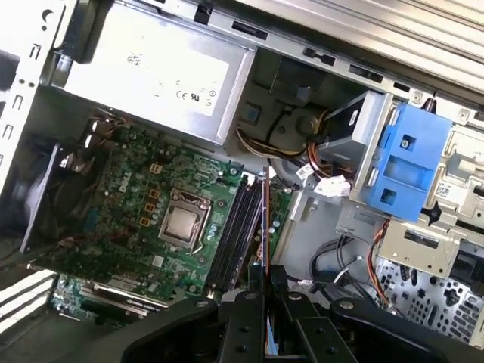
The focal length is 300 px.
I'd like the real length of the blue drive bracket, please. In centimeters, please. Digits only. 8.1
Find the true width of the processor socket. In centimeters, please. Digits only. 4.9
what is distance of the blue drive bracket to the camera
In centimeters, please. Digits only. 22.6
